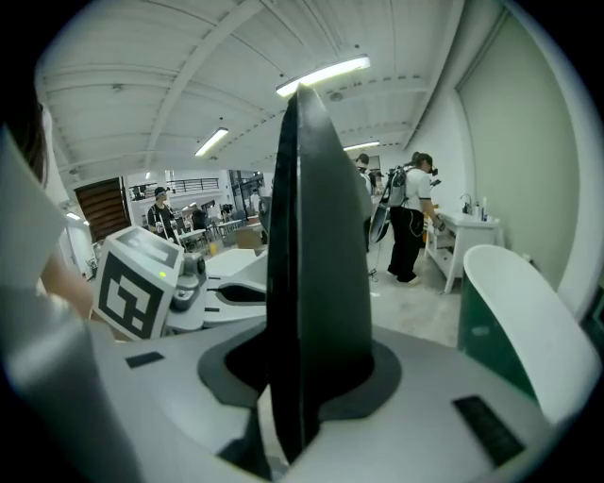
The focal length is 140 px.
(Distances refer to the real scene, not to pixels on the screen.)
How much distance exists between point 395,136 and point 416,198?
154.04 inches

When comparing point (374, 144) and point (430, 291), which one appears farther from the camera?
point (374, 144)

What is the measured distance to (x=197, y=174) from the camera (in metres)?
4.13

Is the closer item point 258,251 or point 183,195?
point 258,251

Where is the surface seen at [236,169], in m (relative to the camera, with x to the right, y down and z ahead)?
(-2.330, -2.588, 4.421)

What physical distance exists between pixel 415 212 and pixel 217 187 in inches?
223.89

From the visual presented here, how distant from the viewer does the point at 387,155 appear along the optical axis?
396.5cm

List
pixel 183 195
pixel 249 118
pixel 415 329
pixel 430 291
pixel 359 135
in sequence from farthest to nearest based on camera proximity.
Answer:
pixel 183 195, pixel 359 135, pixel 249 118, pixel 430 291, pixel 415 329

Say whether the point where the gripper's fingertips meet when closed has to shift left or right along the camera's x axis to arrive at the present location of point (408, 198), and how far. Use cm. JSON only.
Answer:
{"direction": "right", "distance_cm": 107.2}

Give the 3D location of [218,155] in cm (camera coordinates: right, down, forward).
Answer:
(-240.9, -251.2, 335.1)

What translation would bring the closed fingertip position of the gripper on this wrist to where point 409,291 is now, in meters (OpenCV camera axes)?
(1.155, 0.478, 1.183)

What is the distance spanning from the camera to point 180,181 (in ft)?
12.88

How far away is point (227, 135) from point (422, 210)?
3842 mm

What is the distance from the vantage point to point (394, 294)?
1.31m

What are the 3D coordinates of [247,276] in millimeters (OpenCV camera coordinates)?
(-507, 313, 1246)

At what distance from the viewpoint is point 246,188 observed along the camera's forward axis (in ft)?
15.41

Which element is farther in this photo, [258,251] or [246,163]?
[246,163]

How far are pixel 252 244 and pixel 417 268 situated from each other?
8.574 ft

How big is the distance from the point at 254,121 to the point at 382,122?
3.04m

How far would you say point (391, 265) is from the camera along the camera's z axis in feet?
5.55

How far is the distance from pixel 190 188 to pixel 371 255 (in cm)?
593.1

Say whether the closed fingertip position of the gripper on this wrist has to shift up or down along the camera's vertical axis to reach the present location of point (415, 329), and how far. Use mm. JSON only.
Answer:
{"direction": "down", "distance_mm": 644}

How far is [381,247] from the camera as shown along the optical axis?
2.53m

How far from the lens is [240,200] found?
4.81 meters

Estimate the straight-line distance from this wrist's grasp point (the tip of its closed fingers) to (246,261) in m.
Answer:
1.36

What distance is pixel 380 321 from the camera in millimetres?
1049

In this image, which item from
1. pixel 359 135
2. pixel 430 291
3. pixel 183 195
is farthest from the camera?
pixel 183 195
